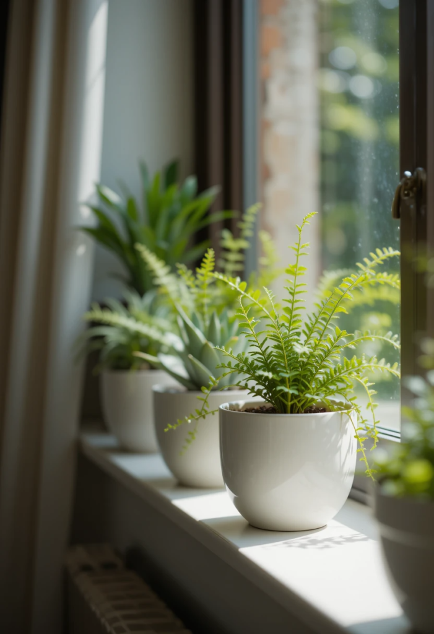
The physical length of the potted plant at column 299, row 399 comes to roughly 0.328 meters.
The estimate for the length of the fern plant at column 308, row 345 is 0.277 meters.
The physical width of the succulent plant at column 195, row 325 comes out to 0.154 meters.
